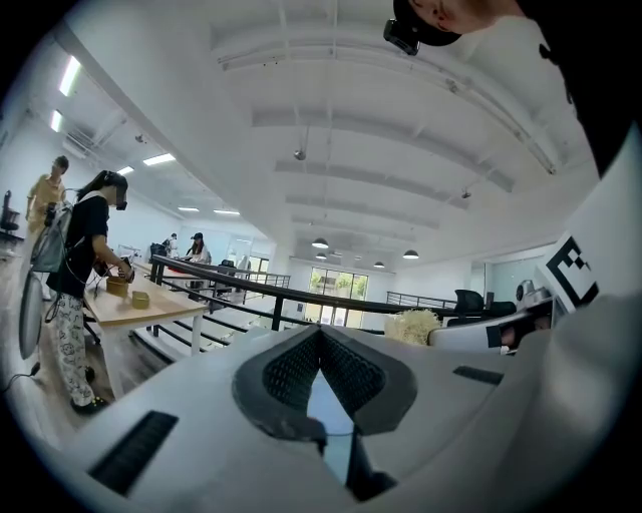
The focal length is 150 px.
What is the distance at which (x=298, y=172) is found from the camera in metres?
3.54

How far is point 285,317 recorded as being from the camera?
110.5 centimetres

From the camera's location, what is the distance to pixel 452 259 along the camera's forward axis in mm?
4225

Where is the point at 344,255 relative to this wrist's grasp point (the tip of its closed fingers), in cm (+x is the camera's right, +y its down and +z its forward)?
(122.3, 14.8, 691.4)

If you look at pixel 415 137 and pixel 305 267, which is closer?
pixel 415 137

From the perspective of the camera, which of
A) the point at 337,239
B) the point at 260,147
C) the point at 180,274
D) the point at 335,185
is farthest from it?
the point at 337,239

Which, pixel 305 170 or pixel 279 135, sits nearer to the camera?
pixel 279 135

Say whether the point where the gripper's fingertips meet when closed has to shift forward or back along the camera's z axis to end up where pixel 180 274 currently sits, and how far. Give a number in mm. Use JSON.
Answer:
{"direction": "forward", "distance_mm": 1692}

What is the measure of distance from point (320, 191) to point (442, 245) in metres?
4.90

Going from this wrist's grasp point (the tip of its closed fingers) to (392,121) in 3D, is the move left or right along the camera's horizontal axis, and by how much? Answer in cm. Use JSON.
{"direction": "right", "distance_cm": 119.6}

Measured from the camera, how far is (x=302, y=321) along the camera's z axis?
110.2cm

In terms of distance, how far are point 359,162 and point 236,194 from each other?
2684mm

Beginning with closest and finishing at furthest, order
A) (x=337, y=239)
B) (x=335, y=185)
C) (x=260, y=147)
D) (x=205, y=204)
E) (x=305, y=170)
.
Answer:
(x=260, y=147)
(x=305, y=170)
(x=335, y=185)
(x=205, y=204)
(x=337, y=239)

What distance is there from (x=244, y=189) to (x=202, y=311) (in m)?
2.50

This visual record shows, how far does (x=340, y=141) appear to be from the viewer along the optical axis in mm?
2553

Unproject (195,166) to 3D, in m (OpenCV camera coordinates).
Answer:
(-1.533, -1.060, 1.414)

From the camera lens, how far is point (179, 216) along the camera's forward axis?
16.154 ft

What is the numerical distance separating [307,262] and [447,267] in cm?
574.6

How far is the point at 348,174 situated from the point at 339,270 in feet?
14.74

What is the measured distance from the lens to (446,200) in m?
3.28

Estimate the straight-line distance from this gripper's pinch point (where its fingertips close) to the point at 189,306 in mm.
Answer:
1248

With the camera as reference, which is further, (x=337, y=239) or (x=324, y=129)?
(x=337, y=239)

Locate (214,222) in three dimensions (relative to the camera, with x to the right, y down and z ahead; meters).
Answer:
(-4.041, -1.119, 5.124)

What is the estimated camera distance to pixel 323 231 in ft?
22.03

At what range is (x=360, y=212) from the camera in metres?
4.75

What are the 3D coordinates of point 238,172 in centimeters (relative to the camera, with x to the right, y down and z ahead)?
(-144.6, -142.8, 235.4)

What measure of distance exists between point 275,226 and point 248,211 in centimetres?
176.0
